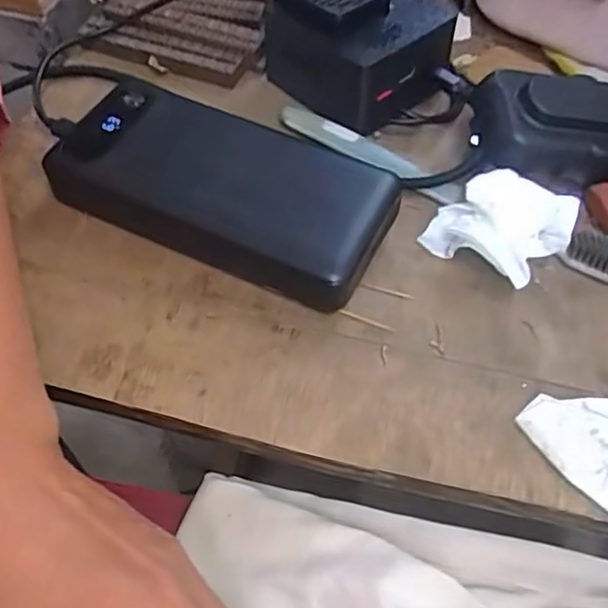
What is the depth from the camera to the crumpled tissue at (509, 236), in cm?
28.9
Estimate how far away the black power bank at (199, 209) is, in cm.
30.1
